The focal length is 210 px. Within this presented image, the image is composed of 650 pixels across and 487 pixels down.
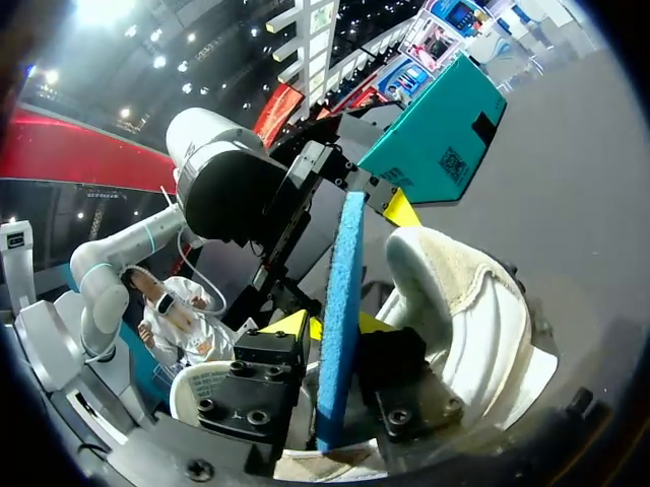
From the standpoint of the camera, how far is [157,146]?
4065mm

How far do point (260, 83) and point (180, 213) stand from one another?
6.573 m

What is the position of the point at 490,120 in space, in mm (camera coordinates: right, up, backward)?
(292, 207, -271)

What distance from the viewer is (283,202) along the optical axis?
16.5 cm

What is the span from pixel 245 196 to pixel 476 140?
0.351 metres

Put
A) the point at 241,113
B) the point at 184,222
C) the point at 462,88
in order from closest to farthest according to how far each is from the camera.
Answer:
the point at 462,88, the point at 184,222, the point at 241,113

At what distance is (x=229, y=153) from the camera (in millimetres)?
118

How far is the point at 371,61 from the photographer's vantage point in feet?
19.013

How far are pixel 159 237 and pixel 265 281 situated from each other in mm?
523

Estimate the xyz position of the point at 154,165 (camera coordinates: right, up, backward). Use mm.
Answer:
(-4671, 1817, -4130)

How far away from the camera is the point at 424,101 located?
0.837 feet

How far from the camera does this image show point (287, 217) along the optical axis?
16.9 cm

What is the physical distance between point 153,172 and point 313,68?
5.943 metres

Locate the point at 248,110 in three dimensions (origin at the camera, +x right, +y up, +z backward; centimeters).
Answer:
(-254.6, 386.6, -558.6)

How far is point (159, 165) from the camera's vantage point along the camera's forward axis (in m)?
4.267

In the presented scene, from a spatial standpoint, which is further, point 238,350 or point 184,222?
point 184,222

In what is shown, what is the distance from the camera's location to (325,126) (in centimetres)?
240.9

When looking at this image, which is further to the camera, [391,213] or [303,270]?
[303,270]

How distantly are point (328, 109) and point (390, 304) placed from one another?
7604mm

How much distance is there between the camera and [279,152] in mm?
2457

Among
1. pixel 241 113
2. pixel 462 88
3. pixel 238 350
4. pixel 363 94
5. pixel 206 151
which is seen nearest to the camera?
pixel 238 350

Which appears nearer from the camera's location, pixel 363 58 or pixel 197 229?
pixel 197 229

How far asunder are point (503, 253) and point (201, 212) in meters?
0.247
